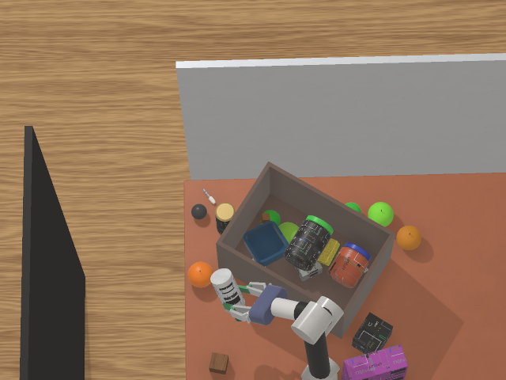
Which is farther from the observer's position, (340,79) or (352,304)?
(340,79)

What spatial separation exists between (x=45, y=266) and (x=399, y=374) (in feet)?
3.16

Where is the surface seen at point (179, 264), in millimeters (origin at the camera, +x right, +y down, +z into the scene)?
(-234, 239, 5920)

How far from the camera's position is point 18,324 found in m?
5.86

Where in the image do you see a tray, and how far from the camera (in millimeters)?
[266,243], 4882 millimeters

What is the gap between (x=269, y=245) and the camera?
4879mm

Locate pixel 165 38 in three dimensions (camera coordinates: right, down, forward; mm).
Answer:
(-292, -506, 6176)

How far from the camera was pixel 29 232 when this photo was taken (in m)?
4.54

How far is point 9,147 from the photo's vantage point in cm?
605.7

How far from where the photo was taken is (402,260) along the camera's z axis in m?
4.94

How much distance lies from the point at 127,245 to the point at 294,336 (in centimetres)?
120.6

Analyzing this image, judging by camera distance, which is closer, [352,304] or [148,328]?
[352,304]

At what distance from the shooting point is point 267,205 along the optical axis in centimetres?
498.9

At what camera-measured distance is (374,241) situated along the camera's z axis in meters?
4.86

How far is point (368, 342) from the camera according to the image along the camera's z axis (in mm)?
4778

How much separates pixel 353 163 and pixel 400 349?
1138 millimetres

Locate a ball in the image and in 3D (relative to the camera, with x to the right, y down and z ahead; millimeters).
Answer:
[198, 211], at (-145, 58, 4944)

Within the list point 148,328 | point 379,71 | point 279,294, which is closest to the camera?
point 279,294

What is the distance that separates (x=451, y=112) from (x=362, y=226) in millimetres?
649
